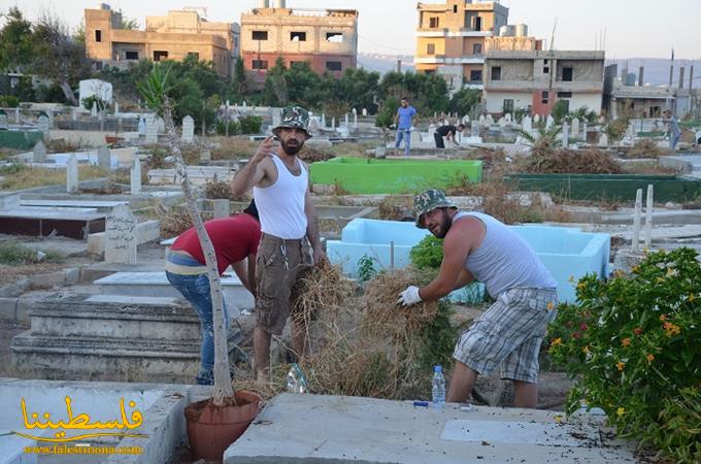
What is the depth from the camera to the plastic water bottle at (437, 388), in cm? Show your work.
Edge pixels: (438, 364), (438, 407)
Actual span across the view ~ 22.4 cm
Span in the image = 407 - 364 = 43 px
Focal length ~ 880 px
Distance from the camera = focal length * actual span / span in the image = 880 * 22.4 / 43 = 458.4 cm
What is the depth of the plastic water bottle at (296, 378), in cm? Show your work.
Edge pixels: (296, 363), (296, 392)
Actual span across the view ~ 16.7 cm
Span in the image = 392 - 363 = 29 px
Distance from the camera = focal length * actual span / span in the image = 880 * 16.7 / 29 = 506.8 cm
